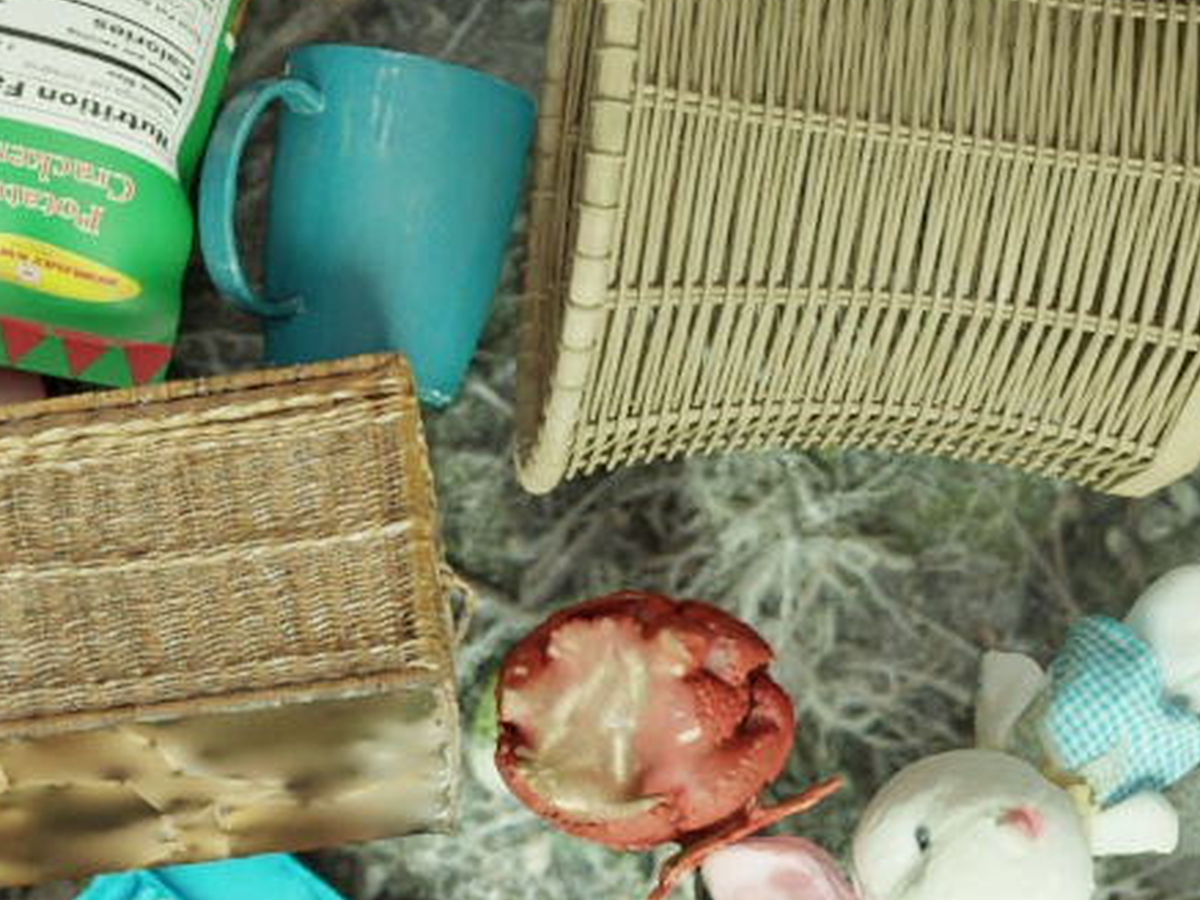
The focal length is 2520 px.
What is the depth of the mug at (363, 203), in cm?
81.5
